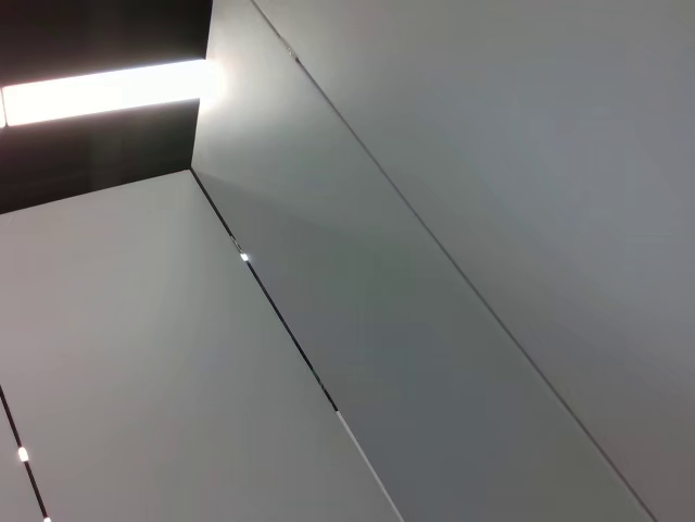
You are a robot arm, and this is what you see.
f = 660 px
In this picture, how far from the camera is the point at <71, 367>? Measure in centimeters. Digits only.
92.8
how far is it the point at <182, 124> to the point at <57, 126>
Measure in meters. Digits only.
0.456
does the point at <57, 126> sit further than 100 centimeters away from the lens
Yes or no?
yes
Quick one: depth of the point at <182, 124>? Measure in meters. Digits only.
2.594
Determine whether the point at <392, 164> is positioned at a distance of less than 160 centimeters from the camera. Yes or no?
yes
